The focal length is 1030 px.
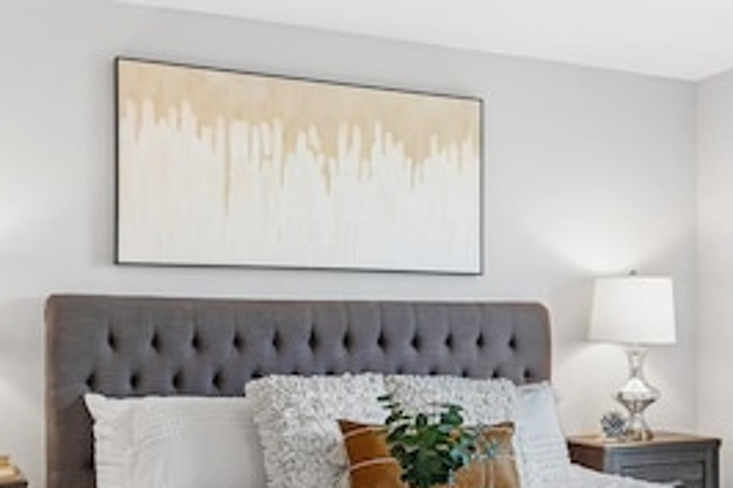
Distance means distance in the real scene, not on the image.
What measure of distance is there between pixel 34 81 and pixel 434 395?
1.85 m

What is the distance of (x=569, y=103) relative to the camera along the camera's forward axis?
481 centimetres

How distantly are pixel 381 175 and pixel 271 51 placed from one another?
66 cm

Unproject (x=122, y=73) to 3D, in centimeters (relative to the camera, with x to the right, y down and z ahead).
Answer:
(-89, -62, 400)

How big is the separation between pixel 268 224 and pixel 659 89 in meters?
2.13

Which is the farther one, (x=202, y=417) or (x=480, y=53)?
(x=480, y=53)

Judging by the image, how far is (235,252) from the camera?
13.4 ft

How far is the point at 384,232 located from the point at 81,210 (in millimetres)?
1195

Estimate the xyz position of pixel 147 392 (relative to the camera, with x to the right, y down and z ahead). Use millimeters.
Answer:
(-791, 547, 3801)

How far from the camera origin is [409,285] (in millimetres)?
4397

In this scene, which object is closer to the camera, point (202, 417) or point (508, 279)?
point (202, 417)

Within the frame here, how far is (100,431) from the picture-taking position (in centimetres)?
354

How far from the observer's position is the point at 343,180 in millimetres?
4285

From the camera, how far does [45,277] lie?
12.7ft

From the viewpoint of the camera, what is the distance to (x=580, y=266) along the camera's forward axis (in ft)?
15.6

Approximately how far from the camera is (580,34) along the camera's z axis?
14.4ft

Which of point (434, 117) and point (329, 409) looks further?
point (434, 117)

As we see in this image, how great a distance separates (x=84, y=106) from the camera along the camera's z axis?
3.98 meters

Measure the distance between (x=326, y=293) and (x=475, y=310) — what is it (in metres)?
0.64

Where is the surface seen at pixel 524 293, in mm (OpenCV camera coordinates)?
(720, 227, 4629)

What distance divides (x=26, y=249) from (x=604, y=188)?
2565mm
